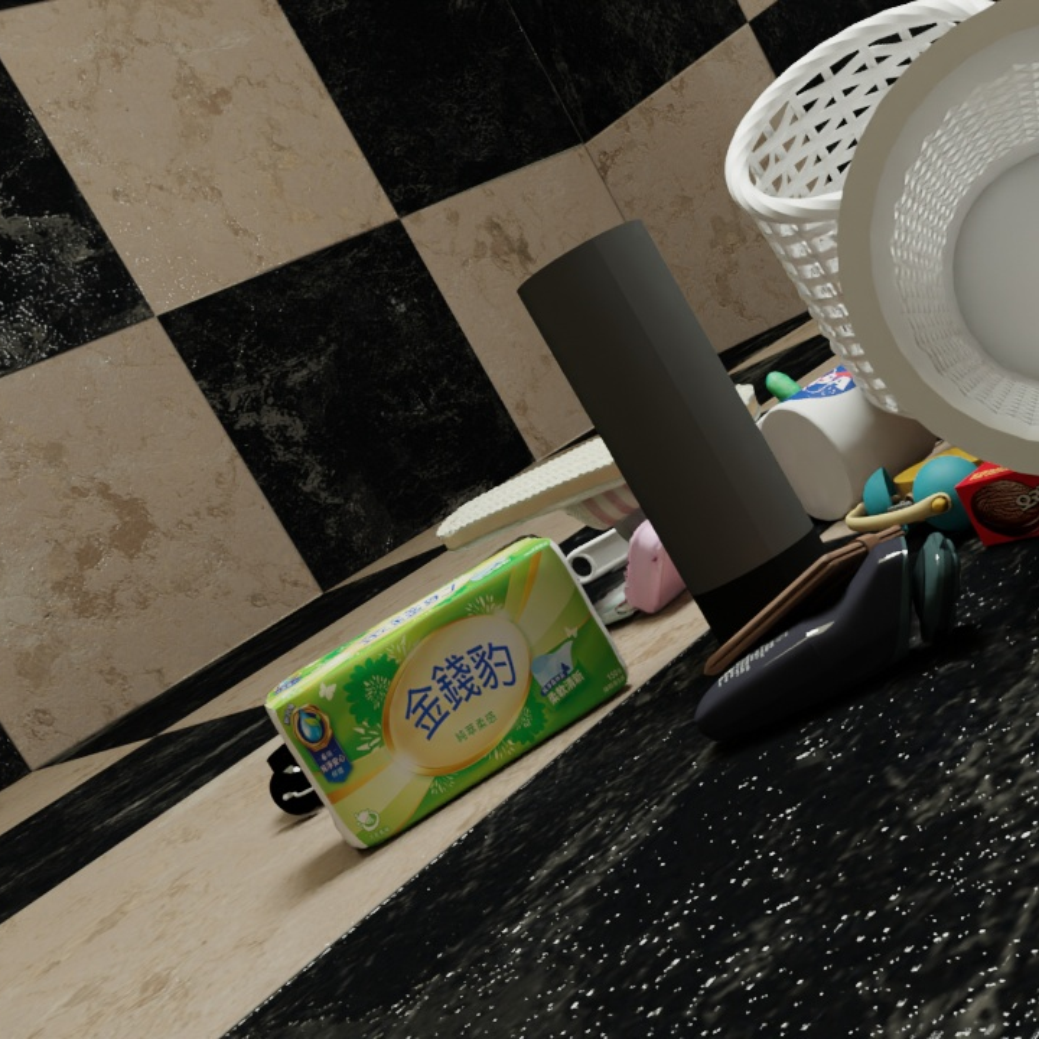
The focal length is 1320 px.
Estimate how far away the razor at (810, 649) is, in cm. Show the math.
Edge pixels: (695, 717), (959, 562)
True size parallel to the image plane ≈ 13.9 cm
Apparent size = √((959 − 695)² + (717 − 562)²) = 306 px
Depth = focal length × true size ÷ apparent size = 1320 × 13.9 ÷ 306 = 60.0 cm
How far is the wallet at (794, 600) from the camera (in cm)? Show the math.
Edge pixels: (704, 675), (891, 527)
True size parallel to the image plane ≈ 11.9 cm
Apparent size = √((891 − 704)² + (675 − 527)²) = 238 px
Depth = focal length × true size ÷ apparent size = 1320 × 11.9 ÷ 238 = 66.0 cm
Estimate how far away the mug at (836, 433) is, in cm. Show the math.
Edge pixels: (804, 509), (921, 424)
True size parallel to the image plane ≈ 10.5 cm
Apparent size = √((921 − 804)² + (509 − 424)²) = 145 px
Depth = focal length × true size ÷ apparent size = 1320 × 10.5 ÷ 145 = 95.6 cm
